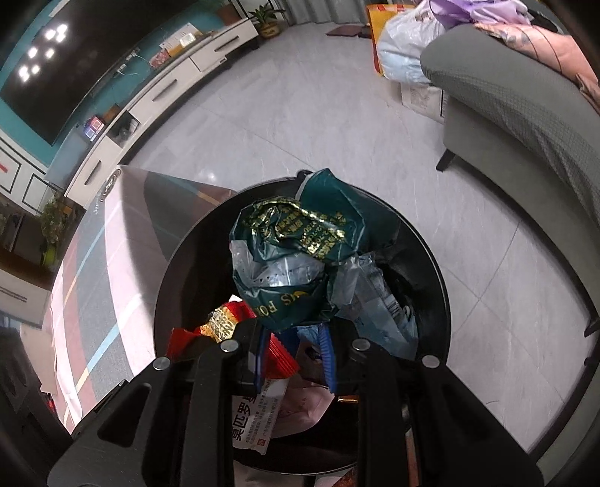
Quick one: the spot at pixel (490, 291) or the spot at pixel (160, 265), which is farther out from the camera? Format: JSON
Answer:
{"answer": "spot at pixel (490, 291)"}
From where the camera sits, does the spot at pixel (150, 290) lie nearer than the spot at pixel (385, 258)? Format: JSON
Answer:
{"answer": false}
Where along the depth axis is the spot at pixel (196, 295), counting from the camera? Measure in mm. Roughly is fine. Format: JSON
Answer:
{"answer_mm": 206}
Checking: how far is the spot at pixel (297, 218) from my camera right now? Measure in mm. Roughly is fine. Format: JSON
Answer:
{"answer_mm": 98}
